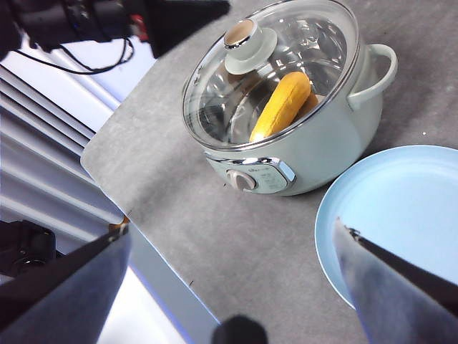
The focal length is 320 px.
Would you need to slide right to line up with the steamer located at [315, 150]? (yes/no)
yes
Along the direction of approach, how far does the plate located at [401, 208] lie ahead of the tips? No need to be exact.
8 inches
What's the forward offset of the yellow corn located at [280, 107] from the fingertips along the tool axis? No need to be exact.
12 inches
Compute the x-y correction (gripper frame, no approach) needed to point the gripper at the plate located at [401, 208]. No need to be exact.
right 7 inches, down 4 inches
